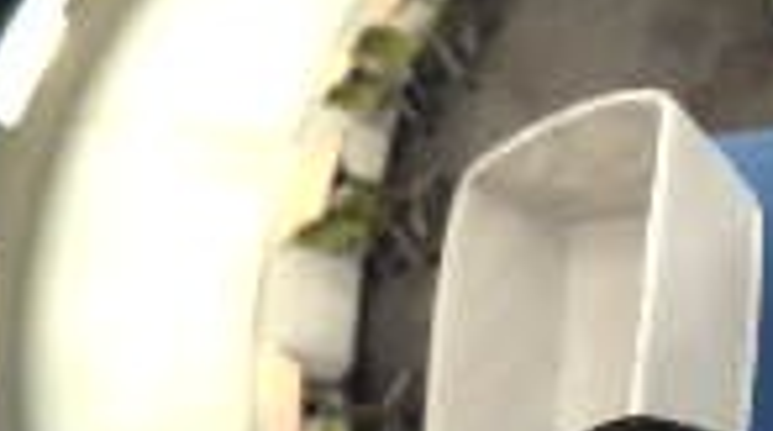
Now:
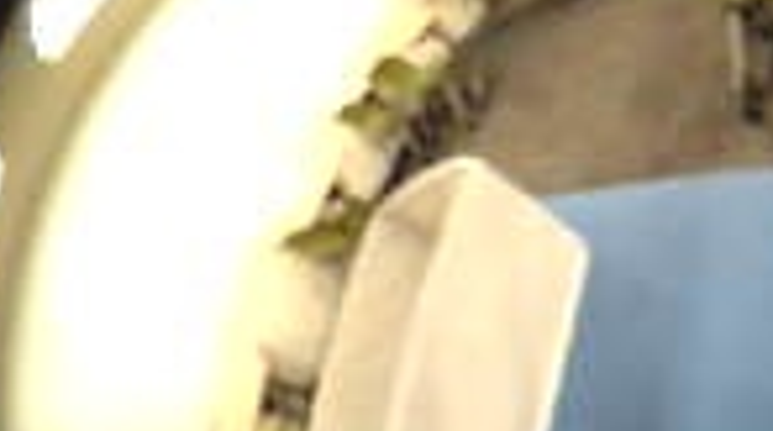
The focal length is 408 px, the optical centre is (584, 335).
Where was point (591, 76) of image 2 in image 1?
[600, 14]
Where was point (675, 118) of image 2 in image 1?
[707, 50]
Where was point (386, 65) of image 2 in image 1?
[369, 38]
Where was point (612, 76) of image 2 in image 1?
[625, 12]
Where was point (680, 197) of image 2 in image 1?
out of view
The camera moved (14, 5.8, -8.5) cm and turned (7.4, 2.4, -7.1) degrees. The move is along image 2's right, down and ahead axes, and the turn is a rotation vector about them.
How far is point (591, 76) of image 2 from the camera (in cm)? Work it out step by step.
In image 1: (600, 14)
Lens distortion: too large to triangulate
Depth ≈ 185.9 cm
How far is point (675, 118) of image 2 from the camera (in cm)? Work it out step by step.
In image 1: (707, 50)
Lens distortion: too large to triangulate
Depth ≈ 144.1 cm
